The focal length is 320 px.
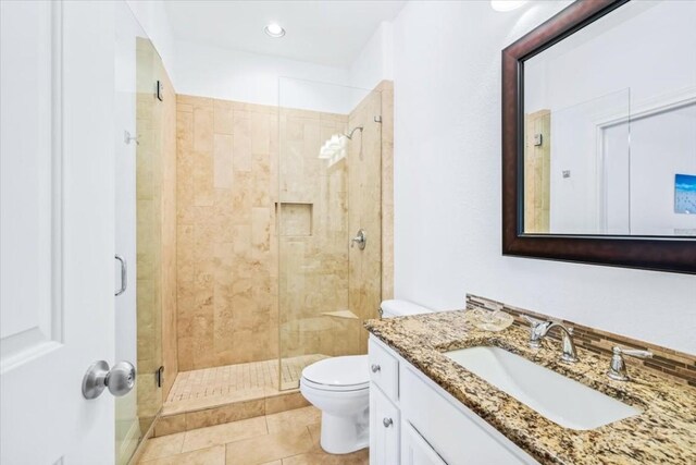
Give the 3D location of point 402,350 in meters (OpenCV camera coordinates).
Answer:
(0.17, 0.37, 1.00)

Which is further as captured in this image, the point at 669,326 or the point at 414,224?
the point at 414,224

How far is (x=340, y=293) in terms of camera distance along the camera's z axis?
2.54 m

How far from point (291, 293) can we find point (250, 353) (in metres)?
0.75

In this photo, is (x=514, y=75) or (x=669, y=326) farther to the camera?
(x=514, y=75)

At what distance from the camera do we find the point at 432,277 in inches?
70.8

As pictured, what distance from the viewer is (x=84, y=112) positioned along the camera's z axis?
0.58 m

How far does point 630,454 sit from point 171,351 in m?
2.55

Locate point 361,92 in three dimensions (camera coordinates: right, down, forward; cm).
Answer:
(11, -111, 250)

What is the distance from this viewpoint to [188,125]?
254 centimetres

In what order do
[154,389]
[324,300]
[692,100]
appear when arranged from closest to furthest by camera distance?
[692,100]
[154,389]
[324,300]

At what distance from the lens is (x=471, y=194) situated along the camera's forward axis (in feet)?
4.91

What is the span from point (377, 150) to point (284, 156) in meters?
0.71

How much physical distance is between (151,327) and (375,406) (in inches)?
54.8

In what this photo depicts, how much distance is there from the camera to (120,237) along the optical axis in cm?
145

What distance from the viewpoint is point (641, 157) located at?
0.86 metres

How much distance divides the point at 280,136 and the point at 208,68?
2.99 ft

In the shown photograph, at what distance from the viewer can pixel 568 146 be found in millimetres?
1062

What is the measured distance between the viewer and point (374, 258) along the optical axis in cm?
238

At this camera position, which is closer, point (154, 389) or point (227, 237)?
point (154, 389)

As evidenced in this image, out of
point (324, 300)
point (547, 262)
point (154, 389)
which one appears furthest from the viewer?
point (324, 300)

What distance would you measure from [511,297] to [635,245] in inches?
19.5

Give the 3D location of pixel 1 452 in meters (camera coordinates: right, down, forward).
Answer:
(-0.42, 0.27, 0.39)
